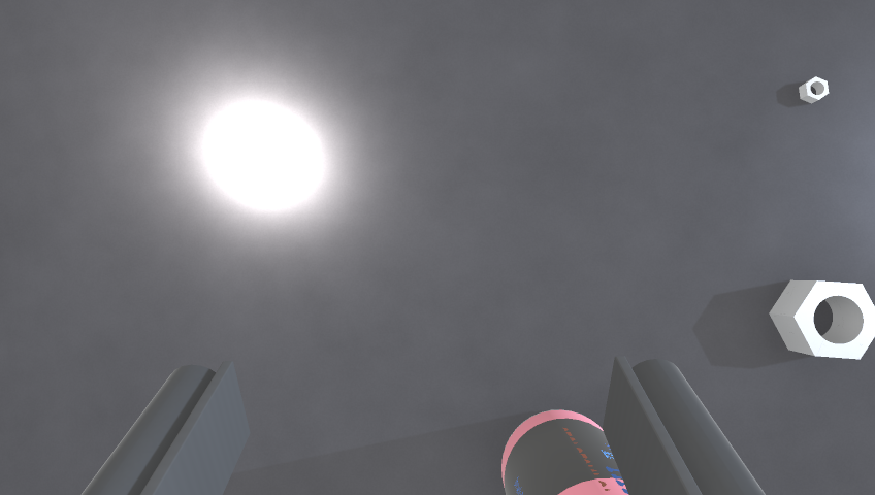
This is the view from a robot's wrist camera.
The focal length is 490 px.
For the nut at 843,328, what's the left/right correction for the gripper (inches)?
7 in to the right

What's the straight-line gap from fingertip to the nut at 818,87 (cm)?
around 24 cm

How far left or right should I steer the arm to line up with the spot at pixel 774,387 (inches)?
6 in to the right

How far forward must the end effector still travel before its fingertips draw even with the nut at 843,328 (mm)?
around 94 mm

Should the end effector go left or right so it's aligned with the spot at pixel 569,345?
right

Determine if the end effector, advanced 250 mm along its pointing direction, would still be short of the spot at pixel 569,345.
no

